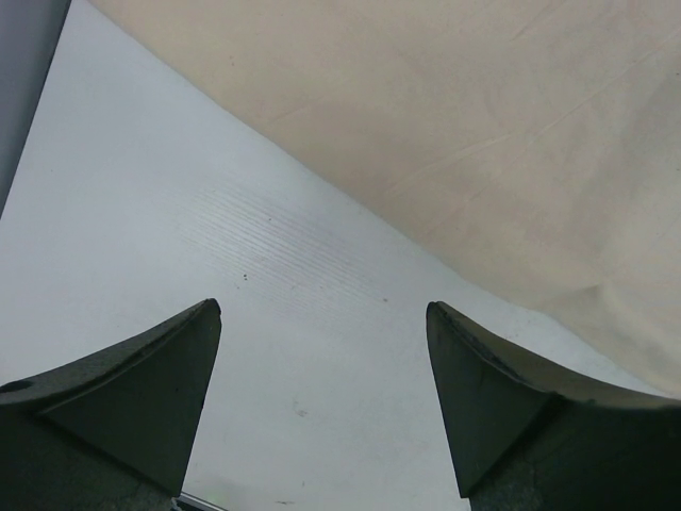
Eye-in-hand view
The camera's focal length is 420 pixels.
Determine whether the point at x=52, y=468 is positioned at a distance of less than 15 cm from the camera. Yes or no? yes
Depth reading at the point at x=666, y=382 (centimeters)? Around 32.2 cm.
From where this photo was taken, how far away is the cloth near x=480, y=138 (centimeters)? The depth is 29.9 cm.
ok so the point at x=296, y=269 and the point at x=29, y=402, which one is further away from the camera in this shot The point at x=296, y=269 is deeper.
